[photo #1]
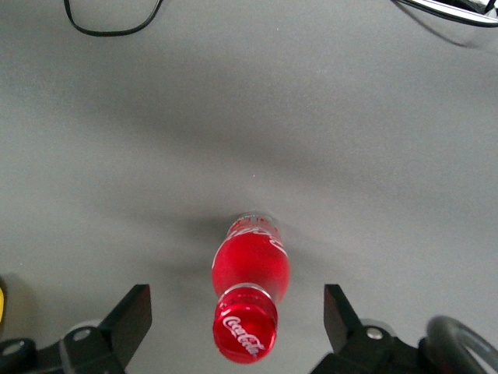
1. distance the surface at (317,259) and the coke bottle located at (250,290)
18.5 centimeters
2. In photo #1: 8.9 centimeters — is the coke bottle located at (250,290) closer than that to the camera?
Nope
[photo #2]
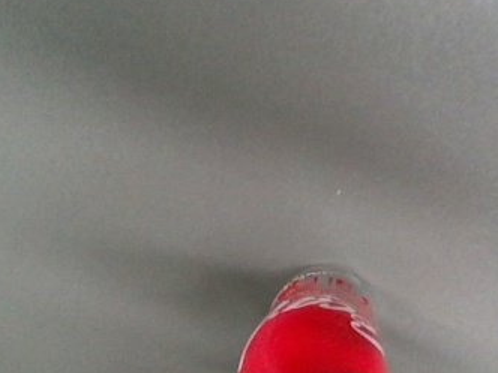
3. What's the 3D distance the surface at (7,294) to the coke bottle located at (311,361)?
20.8 centimeters
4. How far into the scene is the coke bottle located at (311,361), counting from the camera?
16.5 centimeters
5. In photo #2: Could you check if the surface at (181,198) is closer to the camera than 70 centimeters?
Yep
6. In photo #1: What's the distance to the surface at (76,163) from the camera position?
30.0 centimeters
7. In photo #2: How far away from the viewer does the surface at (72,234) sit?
31.2 centimeters
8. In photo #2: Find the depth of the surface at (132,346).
30.7 centimeters
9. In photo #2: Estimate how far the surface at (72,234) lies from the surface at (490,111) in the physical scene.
22.3 centimeters
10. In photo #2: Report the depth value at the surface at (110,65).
30.9 centimeters
